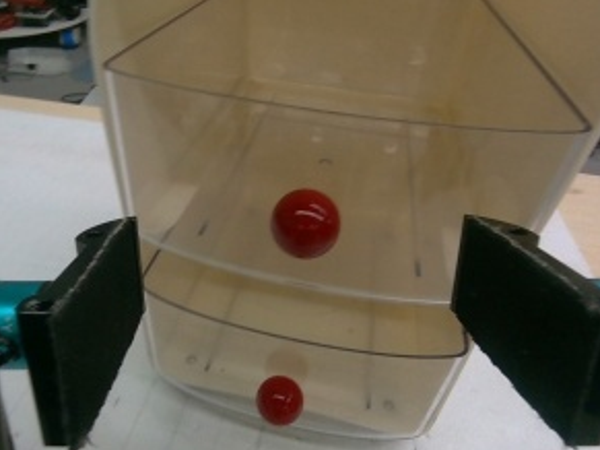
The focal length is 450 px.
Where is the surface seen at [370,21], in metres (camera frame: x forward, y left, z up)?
(0.272, -0.041, 0.121)

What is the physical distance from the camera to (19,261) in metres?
0.272

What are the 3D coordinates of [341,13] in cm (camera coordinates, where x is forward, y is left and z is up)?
(27.1, -2.4, 12.6)

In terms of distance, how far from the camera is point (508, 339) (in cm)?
9.0

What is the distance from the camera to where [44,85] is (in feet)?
6.729

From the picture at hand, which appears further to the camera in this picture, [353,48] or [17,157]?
[17,157]

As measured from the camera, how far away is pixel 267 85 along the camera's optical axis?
297 mm

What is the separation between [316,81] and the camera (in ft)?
0.970

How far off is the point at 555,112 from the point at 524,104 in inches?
1.29

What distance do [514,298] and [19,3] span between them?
9.409 feet

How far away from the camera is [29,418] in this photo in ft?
0.640

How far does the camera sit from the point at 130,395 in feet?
0.695

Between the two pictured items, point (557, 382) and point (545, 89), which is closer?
point (557, 382)

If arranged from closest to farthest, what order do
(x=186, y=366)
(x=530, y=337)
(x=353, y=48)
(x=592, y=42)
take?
(x=530, y=337) < (x=592, y=42) < (x=186, y=366) < (x=353, y=48)

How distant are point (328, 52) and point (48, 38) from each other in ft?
8.624

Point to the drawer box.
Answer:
[361, 174]

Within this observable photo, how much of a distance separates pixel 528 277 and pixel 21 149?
0.424 metres

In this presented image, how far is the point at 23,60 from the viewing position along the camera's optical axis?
6.967ft
